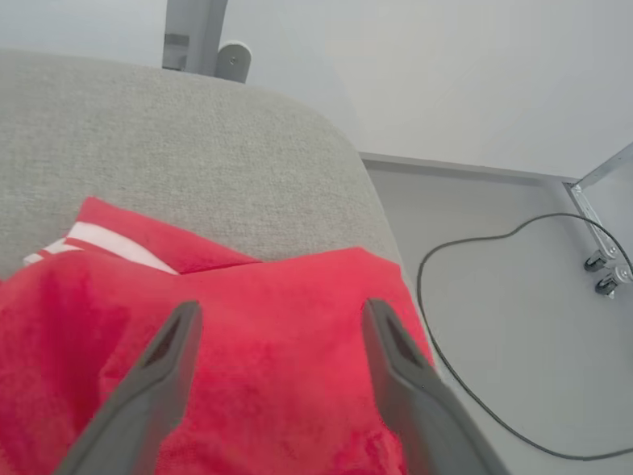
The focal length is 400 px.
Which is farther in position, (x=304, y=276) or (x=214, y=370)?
(x=304, y=276)

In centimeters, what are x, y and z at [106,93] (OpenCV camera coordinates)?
(-15.6, -10.8, 27.9)

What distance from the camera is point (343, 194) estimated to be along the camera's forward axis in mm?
323

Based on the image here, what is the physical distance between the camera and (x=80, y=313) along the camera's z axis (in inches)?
5.48

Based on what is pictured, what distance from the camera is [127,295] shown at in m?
0.147

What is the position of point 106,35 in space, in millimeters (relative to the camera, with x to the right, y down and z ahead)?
(-237, -229, 421)

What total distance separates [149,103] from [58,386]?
230mm

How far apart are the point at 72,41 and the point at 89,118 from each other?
9.16 inches

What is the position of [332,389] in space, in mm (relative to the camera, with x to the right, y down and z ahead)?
(6, 61, 159)

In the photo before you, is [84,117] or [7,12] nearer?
[84,117]

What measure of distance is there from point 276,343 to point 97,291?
0.073 meters

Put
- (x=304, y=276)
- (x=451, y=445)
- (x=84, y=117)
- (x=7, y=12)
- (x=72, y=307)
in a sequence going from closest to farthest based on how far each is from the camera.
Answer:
(x=451, y=445) < (x=72, y=307) < (x=304, y=276) < (x=84, y=117) < (x=7, y=12)

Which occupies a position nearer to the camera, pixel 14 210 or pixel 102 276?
pixel 102 276

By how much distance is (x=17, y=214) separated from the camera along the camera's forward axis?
0.646 feet

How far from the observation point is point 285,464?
0.467ft

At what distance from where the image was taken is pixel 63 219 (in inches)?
8.12

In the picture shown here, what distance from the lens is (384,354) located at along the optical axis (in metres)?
0.088

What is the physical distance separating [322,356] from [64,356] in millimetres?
100

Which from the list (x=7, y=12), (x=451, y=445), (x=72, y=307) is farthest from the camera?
(x=7, y=12)

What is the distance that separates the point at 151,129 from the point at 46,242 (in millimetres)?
118

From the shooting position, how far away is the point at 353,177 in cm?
34.3

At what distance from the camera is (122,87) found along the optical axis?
0.955ft

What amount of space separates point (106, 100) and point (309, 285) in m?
0.215
